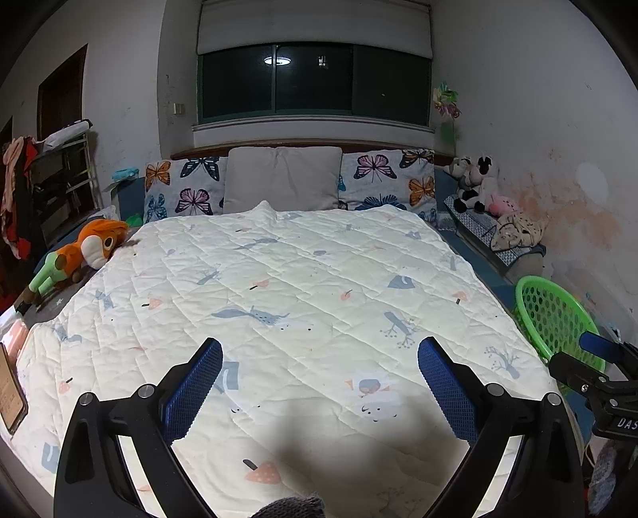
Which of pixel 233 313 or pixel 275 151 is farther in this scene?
pixel 275 151

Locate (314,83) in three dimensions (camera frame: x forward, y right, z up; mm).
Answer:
(1624, -28, 1584)

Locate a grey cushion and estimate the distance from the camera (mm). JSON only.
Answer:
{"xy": [283, 179], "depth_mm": 1133}

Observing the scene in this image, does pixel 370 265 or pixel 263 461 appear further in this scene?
pixel 370 265

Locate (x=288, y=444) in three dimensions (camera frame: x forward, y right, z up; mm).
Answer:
(171, -26, -149)

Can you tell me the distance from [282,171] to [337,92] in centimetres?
121.3

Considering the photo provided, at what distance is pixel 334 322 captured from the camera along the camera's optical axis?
301 mm

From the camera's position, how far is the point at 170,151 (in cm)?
134.6

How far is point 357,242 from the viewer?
48.2 centimetres

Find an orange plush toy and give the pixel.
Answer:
(80, 251)

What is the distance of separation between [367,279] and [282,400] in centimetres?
22.9

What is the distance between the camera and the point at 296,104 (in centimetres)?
172.1

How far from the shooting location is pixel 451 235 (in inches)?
50.77

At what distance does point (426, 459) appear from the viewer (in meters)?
0.15

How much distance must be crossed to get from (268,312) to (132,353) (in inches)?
7.79

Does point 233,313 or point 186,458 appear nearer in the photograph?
point 186,458

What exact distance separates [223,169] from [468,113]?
165.5 cm

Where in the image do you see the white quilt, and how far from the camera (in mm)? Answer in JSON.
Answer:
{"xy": [303, 287], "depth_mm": 360}

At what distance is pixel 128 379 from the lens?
202 millimetres

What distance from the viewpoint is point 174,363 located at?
0.769ft
